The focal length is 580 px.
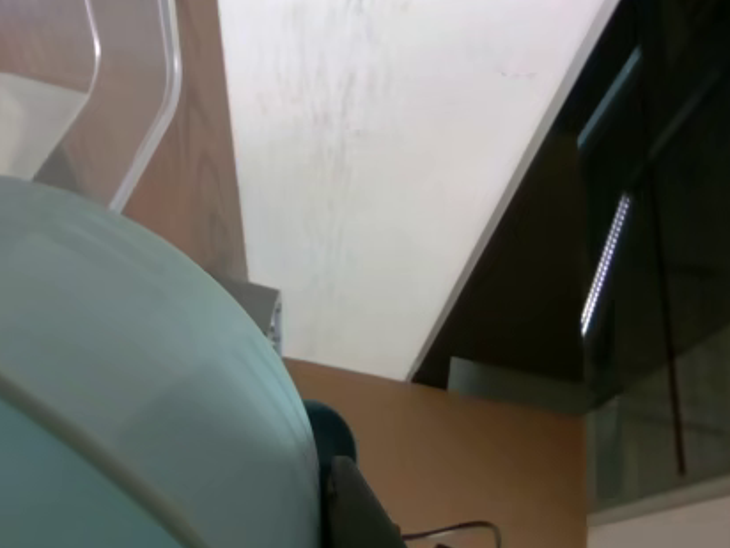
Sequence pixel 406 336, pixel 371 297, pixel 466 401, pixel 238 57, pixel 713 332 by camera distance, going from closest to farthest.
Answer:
pixel 238 57
pixel 371 297
pixel 406 336
pixel 466 401
pixel 713 332

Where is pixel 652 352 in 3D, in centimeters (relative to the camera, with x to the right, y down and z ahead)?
(80.0, 21.9, 169.1)

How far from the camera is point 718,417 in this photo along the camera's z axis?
1.465 m

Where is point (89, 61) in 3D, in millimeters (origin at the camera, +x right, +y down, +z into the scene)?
(-113, -88, 226)

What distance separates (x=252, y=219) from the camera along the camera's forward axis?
872mm

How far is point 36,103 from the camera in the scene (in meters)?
0.220

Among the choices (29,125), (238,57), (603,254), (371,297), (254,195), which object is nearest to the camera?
(29,125)

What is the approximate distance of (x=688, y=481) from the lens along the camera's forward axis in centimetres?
149.7

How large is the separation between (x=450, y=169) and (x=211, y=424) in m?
0.693

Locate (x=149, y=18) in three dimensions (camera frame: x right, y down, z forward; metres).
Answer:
(-0.083, -0.099, 0.215)

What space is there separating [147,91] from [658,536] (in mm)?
1714

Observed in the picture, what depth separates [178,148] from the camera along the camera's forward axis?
20.95 inches

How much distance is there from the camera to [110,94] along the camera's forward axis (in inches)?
8.91

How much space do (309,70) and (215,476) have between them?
61.2 centimetres

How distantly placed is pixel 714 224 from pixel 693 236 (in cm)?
6.9

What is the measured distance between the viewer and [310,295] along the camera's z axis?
1.055 m

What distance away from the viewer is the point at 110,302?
0.063m

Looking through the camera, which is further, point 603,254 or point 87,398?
point 603,254

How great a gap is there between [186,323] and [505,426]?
4.476 ft

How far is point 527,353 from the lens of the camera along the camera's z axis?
1509mm

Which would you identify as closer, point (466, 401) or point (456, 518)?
point (456, 518)

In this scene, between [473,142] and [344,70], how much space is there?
0.177m

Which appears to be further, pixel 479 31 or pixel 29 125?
pixel 479 31
